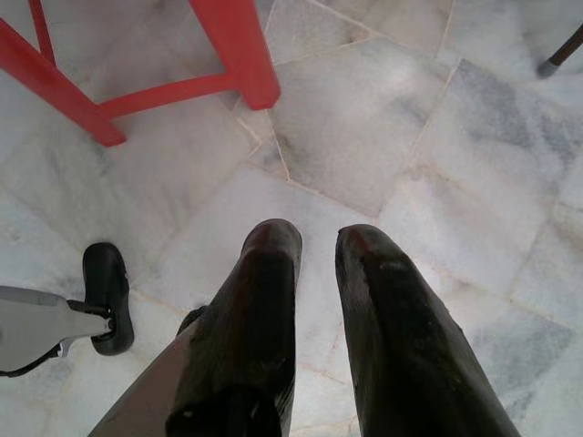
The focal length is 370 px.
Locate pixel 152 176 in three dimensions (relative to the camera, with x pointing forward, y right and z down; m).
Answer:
(0.641, -0.237, -0.065)

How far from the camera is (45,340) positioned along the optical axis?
0.42 metres

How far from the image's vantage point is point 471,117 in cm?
65.8

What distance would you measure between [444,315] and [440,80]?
69.6cm

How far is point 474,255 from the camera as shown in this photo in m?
0.65

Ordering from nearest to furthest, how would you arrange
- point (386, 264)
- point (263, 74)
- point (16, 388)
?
point (386, 264), point (263, 74), point (16, 388)

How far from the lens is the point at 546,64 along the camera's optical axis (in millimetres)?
656

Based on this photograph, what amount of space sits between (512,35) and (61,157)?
2.761ft

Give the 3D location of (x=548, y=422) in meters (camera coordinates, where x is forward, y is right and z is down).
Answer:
(0.637, 0.461, 0.370)

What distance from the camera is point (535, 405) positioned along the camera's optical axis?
63.7cm

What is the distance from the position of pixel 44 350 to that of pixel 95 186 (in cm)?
30.5

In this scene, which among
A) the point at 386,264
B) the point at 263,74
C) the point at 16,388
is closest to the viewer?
the point at 386,264

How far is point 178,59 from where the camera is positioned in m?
0.65

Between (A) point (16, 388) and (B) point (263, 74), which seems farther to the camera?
(A) point (16, 388)

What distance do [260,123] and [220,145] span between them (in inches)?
3.17

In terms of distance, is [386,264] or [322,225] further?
[322,225]

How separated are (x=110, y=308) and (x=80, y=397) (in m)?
0.18

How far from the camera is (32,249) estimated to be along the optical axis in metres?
0.64

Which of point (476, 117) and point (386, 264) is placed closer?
point (386, 264)

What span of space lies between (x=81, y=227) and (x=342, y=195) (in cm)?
46.3

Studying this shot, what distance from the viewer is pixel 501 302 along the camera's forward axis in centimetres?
64.3

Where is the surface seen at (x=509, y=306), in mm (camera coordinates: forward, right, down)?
(642, 396, 166)

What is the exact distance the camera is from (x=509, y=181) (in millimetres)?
655
